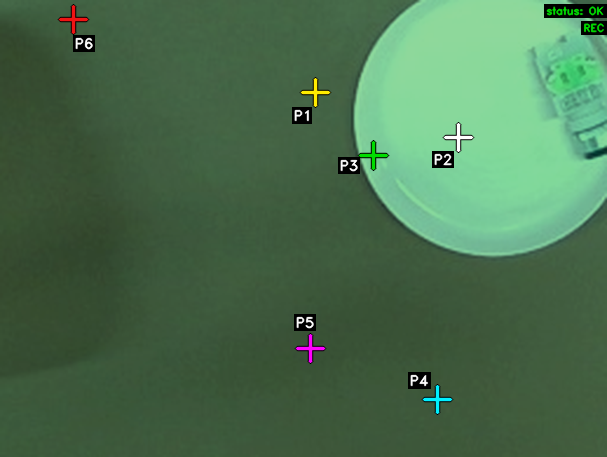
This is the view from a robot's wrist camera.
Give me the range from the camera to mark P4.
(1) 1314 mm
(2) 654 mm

2

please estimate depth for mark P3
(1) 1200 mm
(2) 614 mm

2

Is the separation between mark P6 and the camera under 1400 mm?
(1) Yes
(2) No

1

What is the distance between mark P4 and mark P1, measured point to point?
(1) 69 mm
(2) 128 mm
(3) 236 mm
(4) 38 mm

3

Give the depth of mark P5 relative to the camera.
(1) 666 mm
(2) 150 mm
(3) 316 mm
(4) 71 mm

1

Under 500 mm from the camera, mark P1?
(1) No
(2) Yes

1

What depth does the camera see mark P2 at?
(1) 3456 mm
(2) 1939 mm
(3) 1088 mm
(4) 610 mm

4

